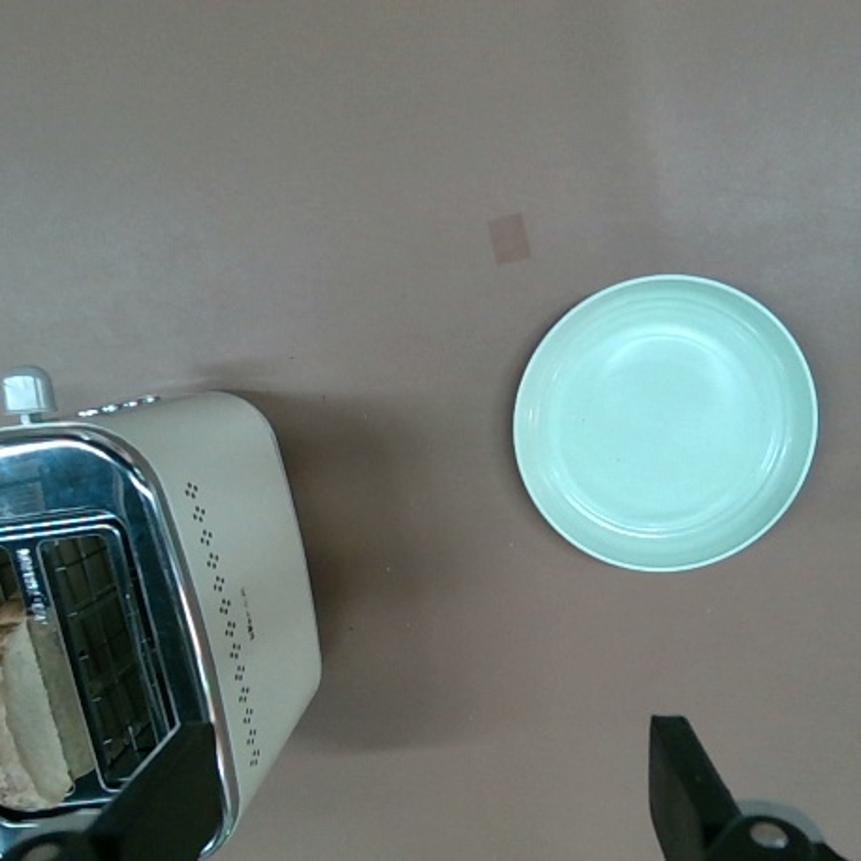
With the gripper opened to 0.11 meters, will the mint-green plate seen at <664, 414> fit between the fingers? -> nope
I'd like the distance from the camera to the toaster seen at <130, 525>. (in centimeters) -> About 35.1 centimeters.
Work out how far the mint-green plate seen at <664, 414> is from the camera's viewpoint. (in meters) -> 0.497 meters.
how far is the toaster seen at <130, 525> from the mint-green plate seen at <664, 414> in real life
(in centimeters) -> Best guess: 33.4 centimeters.
